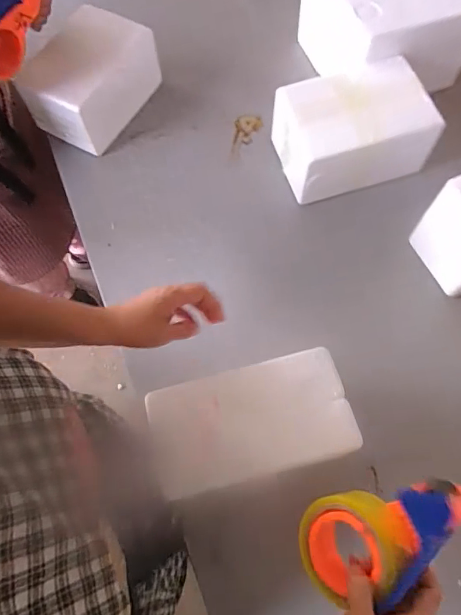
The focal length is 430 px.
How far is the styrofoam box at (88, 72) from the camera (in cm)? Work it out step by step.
Opposite edges: (140, 23), (49, 134)
Actual size ≈ 27.3 cm
Apparent size = √((140 - 49)² + (134 - 23)²) = 144 px
Depth = focal length × actual size / apparent size = 430 × 27.3 / 144 = 81.5 cm
